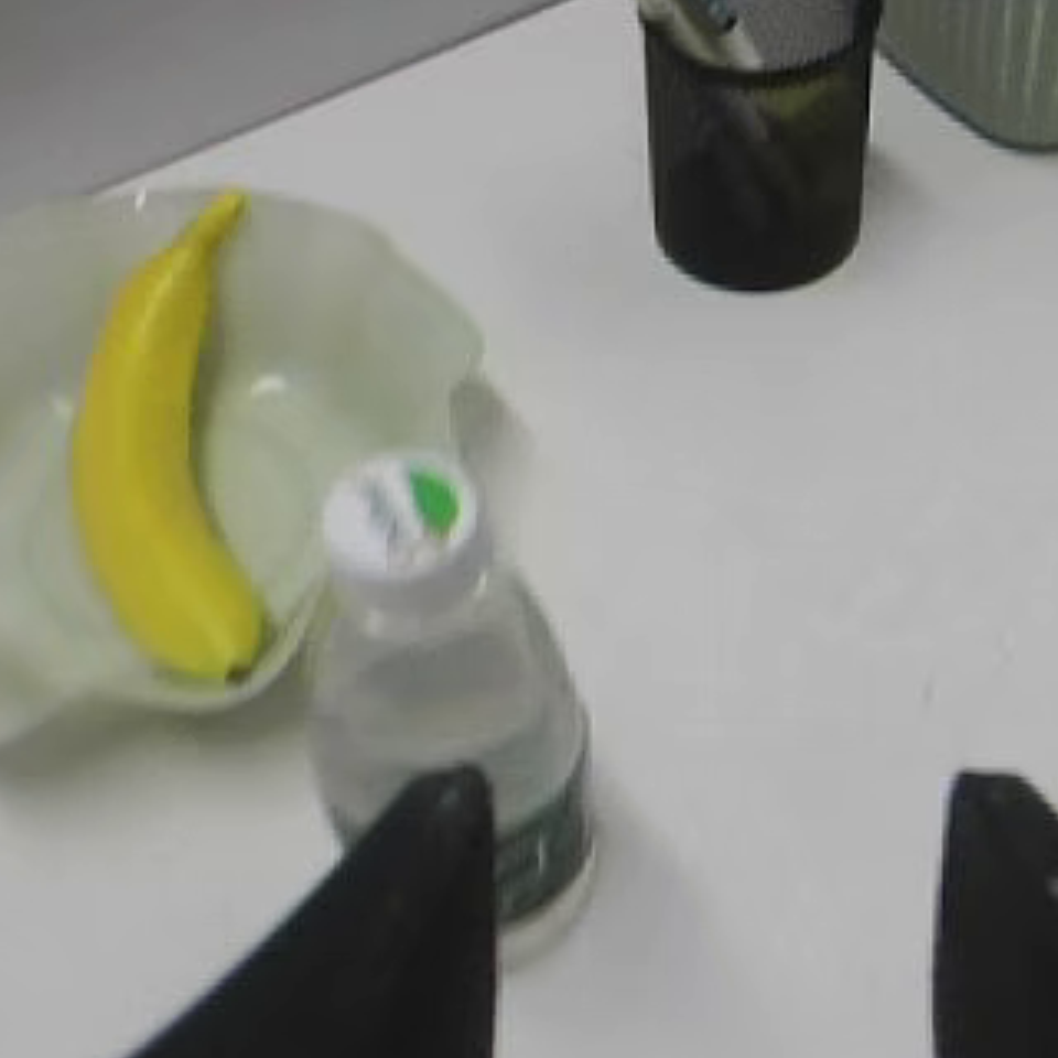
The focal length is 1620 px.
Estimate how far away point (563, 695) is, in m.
0.363
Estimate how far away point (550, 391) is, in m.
0.558
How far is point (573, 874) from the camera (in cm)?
40.9
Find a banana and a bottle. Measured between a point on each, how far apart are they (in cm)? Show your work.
Banana: at (186, 603), depth ≈ 44.6 cm
Bottle: at (444, 676), depth ≈ 33.0 cm
Difference in the image plane ≈ 8.7 cm
Depth difference = 44.6 - 33.0 = 11.6 cm
Distance = √(difference in the image plane² + depth difference²) = √(8.7² + 11.6²) = 14.5 cm
